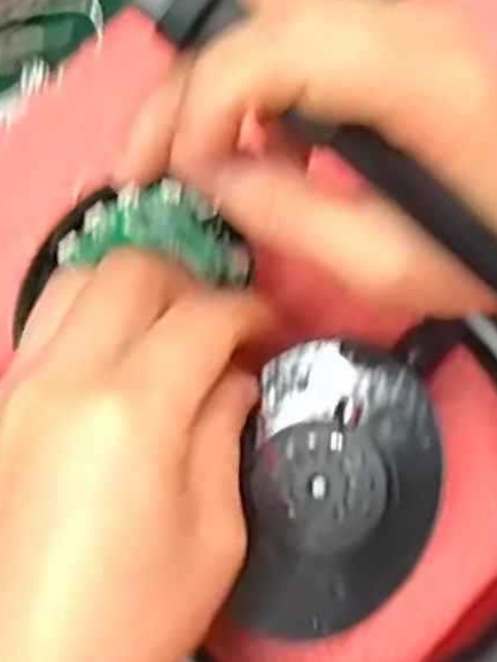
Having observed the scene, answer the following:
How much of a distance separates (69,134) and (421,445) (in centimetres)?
16.3

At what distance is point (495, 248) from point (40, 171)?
0.17m

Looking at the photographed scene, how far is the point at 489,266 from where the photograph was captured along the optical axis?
193 mm

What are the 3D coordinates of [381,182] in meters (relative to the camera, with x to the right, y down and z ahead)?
(0.030, -0.034, 0.189)

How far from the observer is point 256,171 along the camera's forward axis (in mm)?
199

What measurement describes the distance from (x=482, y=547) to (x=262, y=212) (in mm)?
149

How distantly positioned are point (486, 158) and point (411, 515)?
12.1 cm

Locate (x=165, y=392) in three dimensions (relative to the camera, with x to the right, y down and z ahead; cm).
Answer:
(-1.9, 1.4, 19.4)

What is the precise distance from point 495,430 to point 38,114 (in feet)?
0.65

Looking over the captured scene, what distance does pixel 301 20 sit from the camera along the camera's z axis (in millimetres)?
167

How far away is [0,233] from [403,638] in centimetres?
19.3

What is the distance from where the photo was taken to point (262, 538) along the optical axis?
261 mm

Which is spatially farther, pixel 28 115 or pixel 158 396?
pixel 28 115

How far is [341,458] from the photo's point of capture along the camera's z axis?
0.26m

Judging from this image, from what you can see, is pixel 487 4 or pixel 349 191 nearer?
pixel 349 191

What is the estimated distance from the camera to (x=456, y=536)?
0.934ft

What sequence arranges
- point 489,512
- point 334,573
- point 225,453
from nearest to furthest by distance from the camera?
point 225,453 < point 334,573 < point 489,512

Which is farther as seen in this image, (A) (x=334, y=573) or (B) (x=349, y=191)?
(A) (x=334, y=573)

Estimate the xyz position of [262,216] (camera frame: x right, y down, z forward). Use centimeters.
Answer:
(0.3, -2.8, 20.3)

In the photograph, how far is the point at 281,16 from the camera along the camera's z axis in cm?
16.7

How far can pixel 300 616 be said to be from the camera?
255 millimetres

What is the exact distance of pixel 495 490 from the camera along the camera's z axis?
286mm

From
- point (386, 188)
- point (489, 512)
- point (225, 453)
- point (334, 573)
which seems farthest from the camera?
point (489, 512)
